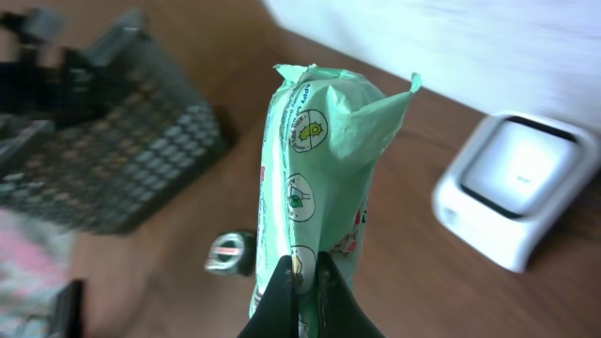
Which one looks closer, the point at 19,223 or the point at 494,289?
the point at 494,289

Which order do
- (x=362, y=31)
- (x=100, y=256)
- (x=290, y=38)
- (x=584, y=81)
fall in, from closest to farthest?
(x=584, y=81)
(x=362, y=31)
(x=100, y=256)
(x=290, y=38)

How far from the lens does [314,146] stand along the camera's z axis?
0.292 ft

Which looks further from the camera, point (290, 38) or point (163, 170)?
point (290, 38)

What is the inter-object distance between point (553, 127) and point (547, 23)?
3.36 inches

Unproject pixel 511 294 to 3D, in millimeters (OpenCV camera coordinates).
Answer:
(198, 118, 280)

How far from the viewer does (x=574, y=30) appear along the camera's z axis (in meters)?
0.237

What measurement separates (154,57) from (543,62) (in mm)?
523

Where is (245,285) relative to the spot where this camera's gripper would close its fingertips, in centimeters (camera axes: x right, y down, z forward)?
(-7.4, 13.4, 33.9)

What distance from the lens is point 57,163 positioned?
49.4cm

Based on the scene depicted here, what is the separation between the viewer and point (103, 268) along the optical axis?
63.8cm

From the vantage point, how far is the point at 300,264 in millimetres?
82

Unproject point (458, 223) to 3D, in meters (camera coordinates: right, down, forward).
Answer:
(0.163, 0.057, 0.306)

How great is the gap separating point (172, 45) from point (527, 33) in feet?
2.660

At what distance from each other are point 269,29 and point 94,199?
650mm

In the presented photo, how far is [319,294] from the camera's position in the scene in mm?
73

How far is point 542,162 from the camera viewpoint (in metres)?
0.252

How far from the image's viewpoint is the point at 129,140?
0.525 metres

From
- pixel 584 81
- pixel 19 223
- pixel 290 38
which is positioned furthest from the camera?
pixel 19 223

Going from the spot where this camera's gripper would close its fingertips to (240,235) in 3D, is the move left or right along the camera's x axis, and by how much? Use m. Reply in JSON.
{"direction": "left", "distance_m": 0.086}

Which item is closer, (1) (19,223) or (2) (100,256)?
(2) (100,256)

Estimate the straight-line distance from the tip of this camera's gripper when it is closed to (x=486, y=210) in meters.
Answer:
0.243

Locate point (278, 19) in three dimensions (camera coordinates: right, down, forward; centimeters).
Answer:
(-5.6, -42.7, 87.3)

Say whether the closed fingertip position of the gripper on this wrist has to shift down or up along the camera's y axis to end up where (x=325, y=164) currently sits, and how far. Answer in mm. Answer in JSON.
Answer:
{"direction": "up", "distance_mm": 36}

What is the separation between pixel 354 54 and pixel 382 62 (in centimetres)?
9.4

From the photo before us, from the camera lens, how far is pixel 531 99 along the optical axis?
0.320 metres

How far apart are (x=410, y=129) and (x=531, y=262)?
8.81 inches
